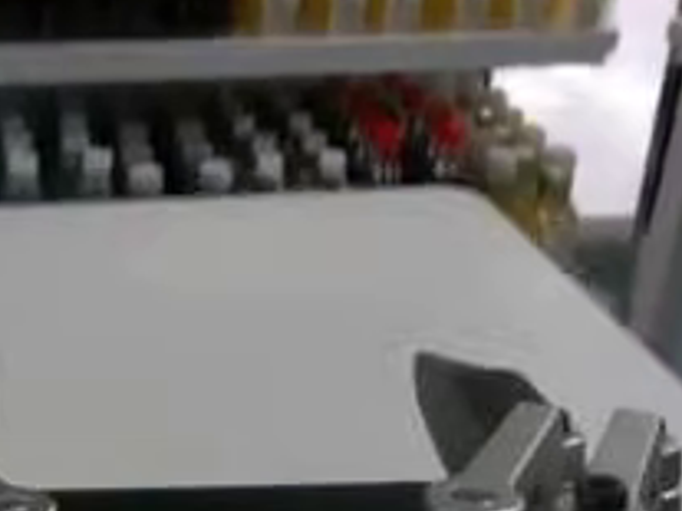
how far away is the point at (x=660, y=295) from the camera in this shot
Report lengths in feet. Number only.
4.1
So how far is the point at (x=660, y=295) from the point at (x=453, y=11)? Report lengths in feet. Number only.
1.2
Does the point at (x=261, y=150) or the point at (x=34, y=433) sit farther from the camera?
point at (x=261, y=150)
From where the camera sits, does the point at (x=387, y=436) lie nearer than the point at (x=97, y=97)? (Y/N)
Y
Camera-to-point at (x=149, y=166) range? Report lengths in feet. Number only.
4.0
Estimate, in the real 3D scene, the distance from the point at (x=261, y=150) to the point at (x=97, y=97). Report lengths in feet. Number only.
0.8
